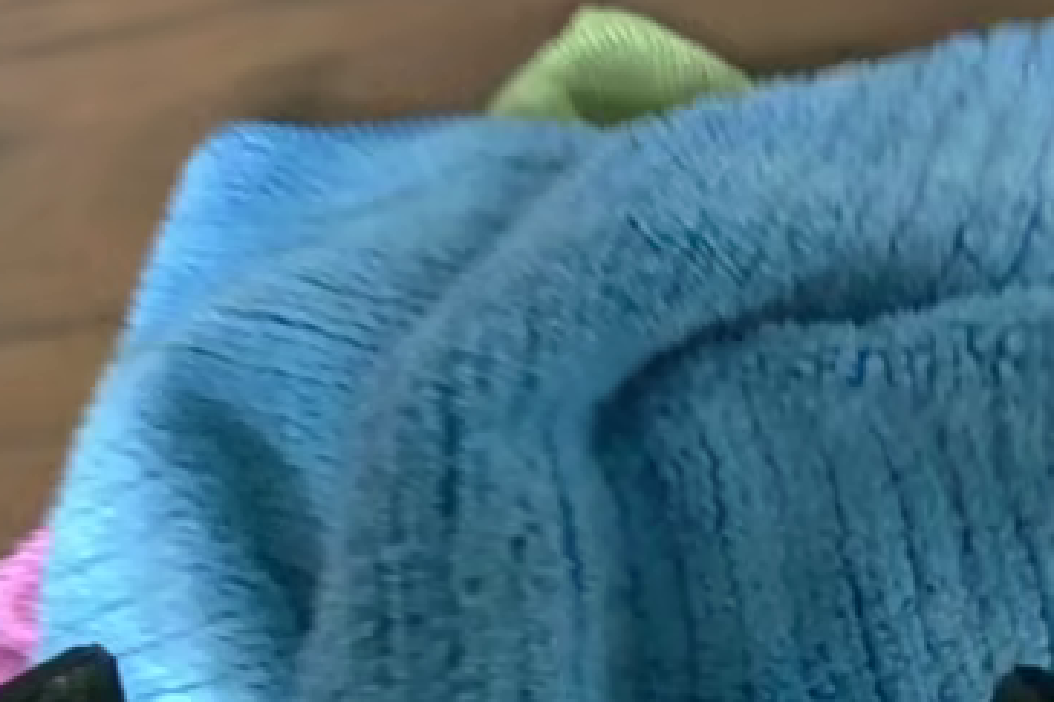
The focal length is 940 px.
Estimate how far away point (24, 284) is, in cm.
19.8
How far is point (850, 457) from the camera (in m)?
0.125
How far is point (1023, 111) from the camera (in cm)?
15.3
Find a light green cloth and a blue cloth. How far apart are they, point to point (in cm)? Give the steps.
Light green cloth: pixel (619, 67), depth ~ 18.4 cm
Blue cloth: pixel (740, 414), depth ~ 12.8 cm
Difference in the image plane ~ 6.8 cm
Depth difference = 18.4 - 12.8 = 5.6 cm
Distance = sqrt(difference in the image plane**2 + depth difference**2) = sqrt(6.8**2 + 5.6**2) = 8.8 cm
